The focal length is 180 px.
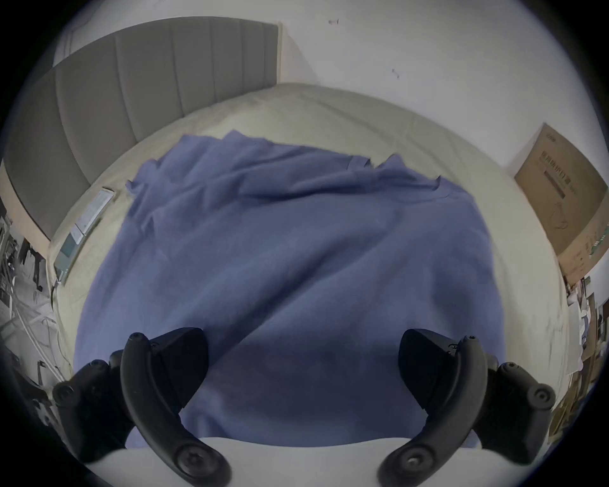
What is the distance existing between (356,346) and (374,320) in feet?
0.061

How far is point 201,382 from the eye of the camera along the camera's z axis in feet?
0.205

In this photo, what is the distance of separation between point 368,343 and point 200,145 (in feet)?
0.943

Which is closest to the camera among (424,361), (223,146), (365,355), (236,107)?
(424,361)

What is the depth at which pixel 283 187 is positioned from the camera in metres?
0.152

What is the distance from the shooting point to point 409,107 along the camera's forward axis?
0.631 meters

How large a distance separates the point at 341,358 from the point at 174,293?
11.6 cm

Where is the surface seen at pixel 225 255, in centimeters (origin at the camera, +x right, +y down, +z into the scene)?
(-5.6, 0.8, 11.9)

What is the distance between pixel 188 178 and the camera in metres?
0.160

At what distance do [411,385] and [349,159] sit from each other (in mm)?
224

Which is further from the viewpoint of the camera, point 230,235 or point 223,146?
point 223,146

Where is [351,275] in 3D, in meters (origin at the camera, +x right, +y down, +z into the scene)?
(0.028, 0.019, 0.106)

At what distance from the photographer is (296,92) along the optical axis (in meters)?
0.513

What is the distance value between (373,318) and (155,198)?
0.224 meters

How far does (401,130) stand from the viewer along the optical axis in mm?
342

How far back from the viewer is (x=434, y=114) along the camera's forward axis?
59.2 cm

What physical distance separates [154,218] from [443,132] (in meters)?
0.881

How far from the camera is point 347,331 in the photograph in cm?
9.0

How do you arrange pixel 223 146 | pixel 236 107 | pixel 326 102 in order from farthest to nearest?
pixel 326 102 > pixel 236 107 > pixel 223 146

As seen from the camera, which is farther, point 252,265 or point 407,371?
point 252,265

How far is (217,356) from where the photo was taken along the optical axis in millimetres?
78

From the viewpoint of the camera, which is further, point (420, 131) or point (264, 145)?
point (420, 131)

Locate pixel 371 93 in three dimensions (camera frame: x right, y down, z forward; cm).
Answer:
(33.5, -75.7, 65.5)
